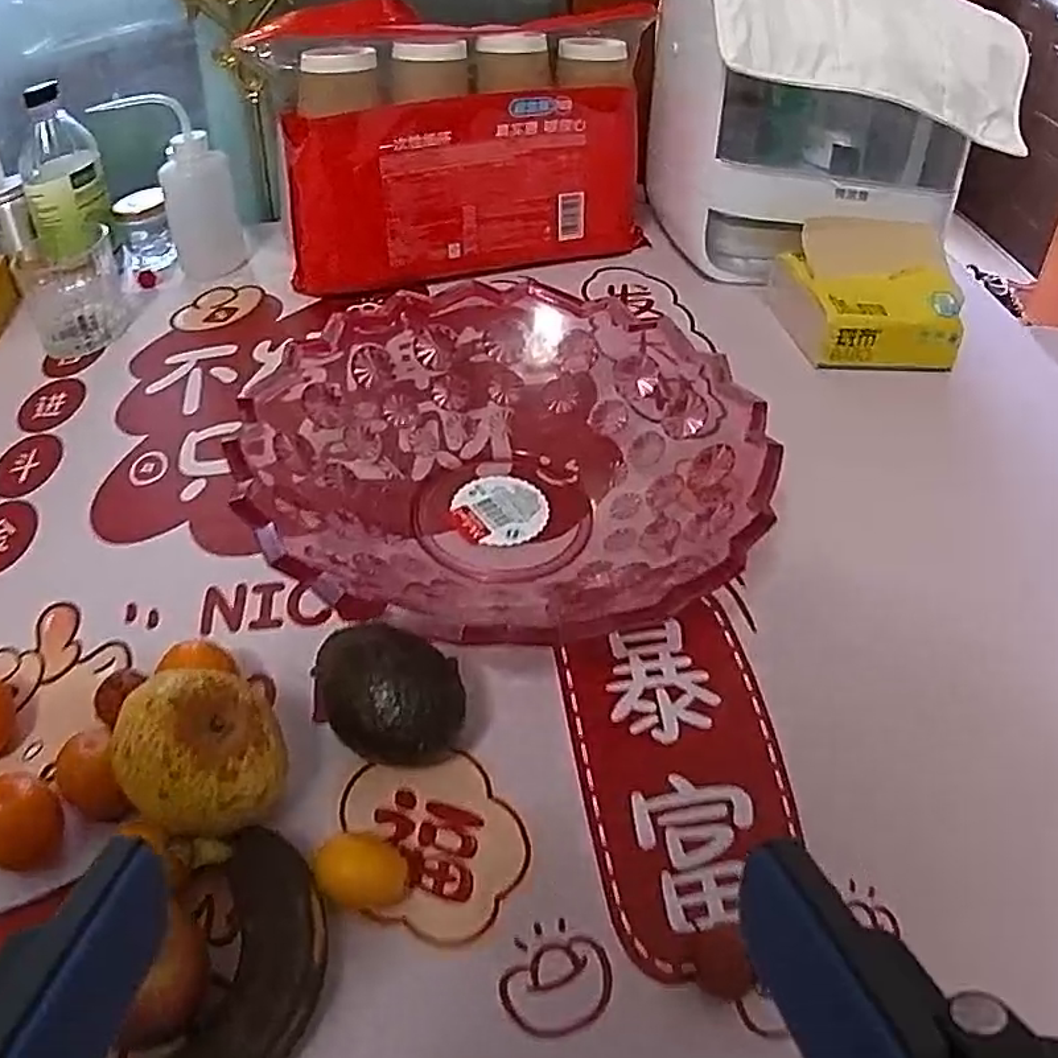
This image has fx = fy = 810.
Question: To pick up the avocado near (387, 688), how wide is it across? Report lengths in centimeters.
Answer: 6.3 centimeters.

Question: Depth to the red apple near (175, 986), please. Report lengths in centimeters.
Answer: 25.3 centimeters.

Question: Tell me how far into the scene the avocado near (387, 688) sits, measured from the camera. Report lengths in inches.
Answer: 12.8 inches.

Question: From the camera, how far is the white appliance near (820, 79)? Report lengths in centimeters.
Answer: 42.7 centimeters.

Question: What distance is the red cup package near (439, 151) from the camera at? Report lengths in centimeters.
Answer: 51.6 centimeters.

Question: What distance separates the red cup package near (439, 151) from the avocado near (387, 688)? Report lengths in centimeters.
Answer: 41.6 centimeters.

